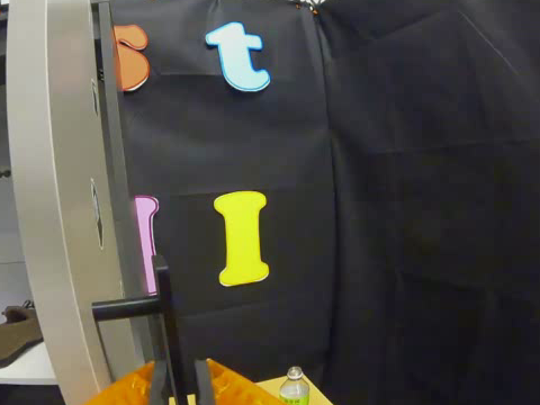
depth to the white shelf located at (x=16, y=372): 0.39 metres
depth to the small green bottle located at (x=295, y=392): 0.62 metres
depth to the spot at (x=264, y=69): 1.13 metres
